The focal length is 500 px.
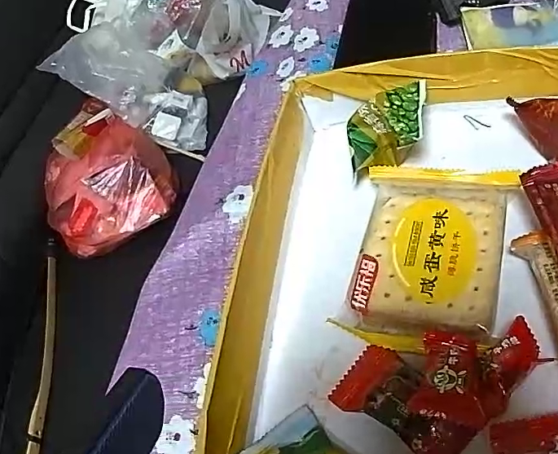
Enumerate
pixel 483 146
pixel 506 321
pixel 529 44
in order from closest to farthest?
pixel 506 321, pixel 483 146, pixel 529 44

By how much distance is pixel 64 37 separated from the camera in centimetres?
105.1

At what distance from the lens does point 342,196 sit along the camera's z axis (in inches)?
11.43

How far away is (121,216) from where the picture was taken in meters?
0.814

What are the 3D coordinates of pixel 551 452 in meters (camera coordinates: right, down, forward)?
(0.104, 0.090, 0.160)

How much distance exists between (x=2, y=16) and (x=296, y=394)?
44.90 inches

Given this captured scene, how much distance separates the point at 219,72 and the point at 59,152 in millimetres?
356

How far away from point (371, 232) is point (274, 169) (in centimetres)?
6.7

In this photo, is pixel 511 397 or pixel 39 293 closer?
pixel 511 397

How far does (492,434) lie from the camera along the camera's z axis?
17.6 centimetres

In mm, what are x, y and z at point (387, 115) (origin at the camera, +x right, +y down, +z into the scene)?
(57, -60, 260)

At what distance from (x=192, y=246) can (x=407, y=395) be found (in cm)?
16.5

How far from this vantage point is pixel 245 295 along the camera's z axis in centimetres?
24.2

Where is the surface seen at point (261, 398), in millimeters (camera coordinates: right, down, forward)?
(-11, 85, 240)

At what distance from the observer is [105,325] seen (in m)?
0.787

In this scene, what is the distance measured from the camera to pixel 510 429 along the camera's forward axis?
174 millimetres

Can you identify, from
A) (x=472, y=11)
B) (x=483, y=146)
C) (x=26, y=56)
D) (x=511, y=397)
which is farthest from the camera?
(x=26, y=56)

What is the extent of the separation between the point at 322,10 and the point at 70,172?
0.615m

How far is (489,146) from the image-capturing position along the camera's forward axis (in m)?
0.269

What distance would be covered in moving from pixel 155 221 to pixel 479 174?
660 millimetres

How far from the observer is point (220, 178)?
0.338m

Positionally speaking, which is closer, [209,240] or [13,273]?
[209,240]
